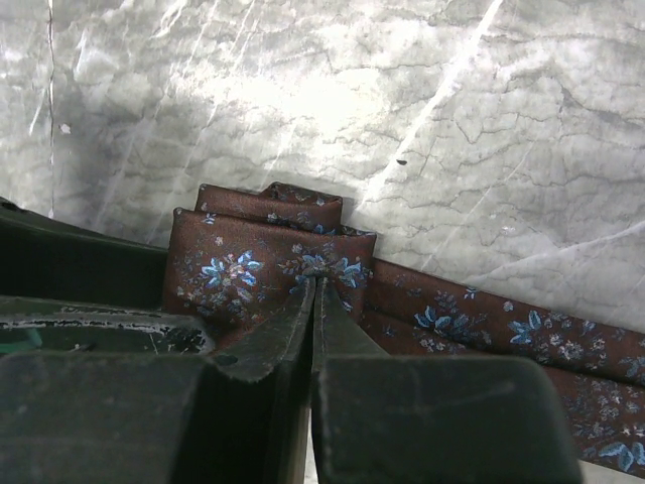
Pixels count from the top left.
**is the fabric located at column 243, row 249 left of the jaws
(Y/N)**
Y.

